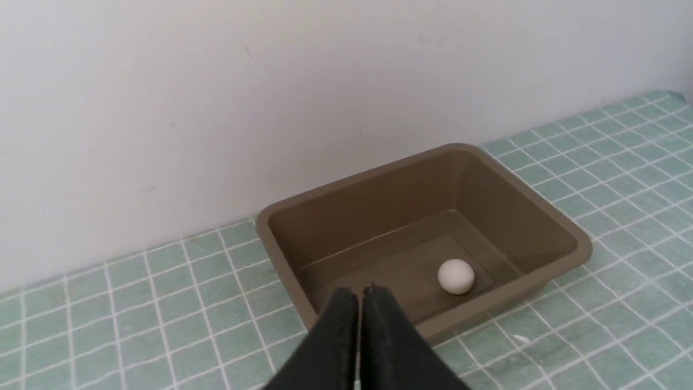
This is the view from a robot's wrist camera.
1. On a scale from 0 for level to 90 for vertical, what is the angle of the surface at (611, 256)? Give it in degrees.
0
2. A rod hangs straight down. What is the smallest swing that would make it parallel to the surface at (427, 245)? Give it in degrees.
89
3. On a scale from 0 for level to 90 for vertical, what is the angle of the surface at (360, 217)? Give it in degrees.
86
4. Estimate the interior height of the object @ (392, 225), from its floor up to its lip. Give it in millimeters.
94
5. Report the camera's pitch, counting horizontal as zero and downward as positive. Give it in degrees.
39
